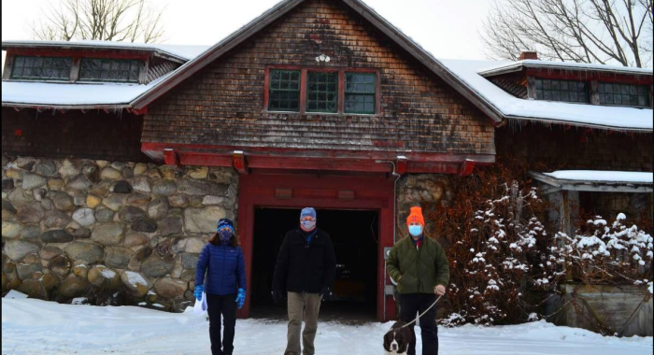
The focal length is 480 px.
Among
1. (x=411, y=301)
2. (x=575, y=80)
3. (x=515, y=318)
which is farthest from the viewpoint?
(x=575, y=80)

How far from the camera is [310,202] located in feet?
33.7

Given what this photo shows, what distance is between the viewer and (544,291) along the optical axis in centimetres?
970

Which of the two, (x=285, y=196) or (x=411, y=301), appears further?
(x=285, y=196)

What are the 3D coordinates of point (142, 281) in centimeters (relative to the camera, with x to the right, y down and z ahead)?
(-368, 208, 956)

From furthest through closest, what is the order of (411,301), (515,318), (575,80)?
(575,80), (515,318), (411,301)

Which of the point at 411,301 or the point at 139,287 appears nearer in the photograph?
the point at 411,301

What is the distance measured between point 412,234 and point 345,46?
5.44 meters

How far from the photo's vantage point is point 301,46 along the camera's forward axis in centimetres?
999

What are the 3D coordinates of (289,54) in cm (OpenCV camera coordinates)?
(-79, -255, 995)

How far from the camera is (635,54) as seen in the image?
62.7 ft

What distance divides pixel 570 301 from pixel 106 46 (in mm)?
11350

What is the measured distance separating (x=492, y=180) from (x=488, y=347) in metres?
3.75

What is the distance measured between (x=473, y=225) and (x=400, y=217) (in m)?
1.47

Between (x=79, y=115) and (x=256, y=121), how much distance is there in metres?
3.92

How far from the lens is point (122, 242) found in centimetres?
974

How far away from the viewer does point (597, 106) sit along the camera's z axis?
11.7 metres

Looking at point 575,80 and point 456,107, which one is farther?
point 575,80

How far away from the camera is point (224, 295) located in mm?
5684

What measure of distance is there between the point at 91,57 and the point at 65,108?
2.37 meters

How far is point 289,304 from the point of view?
5.89m

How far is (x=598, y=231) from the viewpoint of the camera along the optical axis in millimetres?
9172

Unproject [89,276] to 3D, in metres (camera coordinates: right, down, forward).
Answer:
(-4.77, 2.00, 9.62)
